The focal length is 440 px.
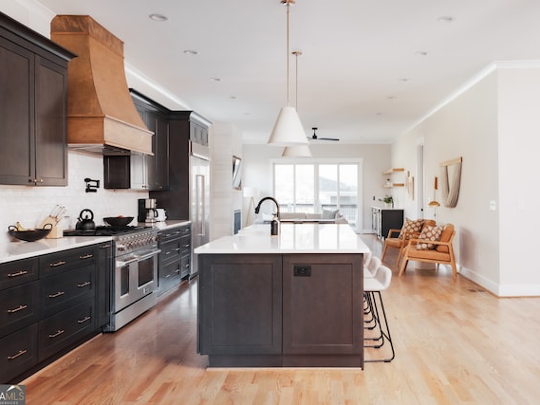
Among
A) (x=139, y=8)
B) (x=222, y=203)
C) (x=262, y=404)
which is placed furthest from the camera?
(x=222, y=203)

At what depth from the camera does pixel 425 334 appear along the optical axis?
13.1 ft

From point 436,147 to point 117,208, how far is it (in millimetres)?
5695

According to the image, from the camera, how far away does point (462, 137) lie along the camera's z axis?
6.67 meters

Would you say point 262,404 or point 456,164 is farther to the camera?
point 456,164

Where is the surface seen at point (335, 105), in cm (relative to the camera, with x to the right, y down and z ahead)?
(117, -173, 793)

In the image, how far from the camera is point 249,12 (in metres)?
3.85

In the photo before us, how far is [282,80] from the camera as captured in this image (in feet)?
20.0

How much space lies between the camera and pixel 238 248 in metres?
3.18

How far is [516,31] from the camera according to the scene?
4316mm

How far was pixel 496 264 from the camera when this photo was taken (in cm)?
551

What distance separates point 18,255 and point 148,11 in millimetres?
2287

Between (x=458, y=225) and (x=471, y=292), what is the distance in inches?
60.7

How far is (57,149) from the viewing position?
371cm

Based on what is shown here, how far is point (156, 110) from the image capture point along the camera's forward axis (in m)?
6.05

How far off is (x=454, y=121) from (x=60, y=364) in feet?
21.0

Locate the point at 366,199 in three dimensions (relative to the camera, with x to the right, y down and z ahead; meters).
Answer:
(2.93, -0.09, 13.45)

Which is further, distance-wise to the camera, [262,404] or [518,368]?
[518,368]

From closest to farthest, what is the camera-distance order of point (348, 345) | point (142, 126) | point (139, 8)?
1. point (348, 345)
2. point (139, 8)
3. point (142, 126)

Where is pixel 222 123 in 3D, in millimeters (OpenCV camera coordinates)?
(-1024, -1699, 9567)

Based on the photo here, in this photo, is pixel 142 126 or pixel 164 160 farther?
pixel 164 160

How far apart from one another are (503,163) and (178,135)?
4359 millimetres

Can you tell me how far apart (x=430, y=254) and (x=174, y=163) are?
4012mm
